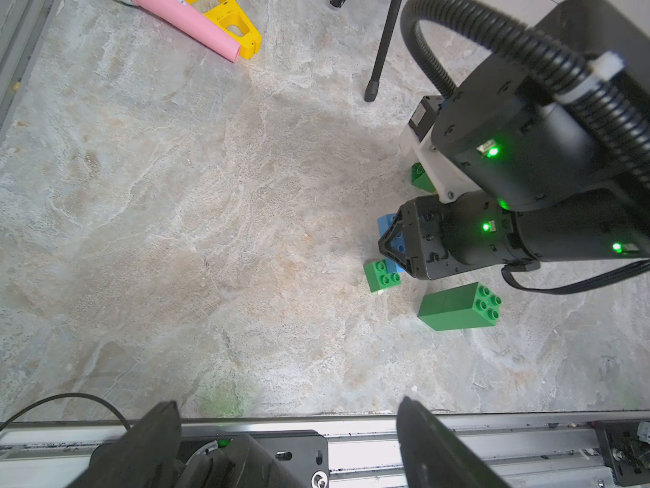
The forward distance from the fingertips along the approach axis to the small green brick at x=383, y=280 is 0.21 m.
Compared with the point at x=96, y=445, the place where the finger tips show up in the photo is higher.
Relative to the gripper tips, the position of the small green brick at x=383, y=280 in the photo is higher.
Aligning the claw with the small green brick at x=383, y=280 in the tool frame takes 0.11 m to the right and 0.08 m down.
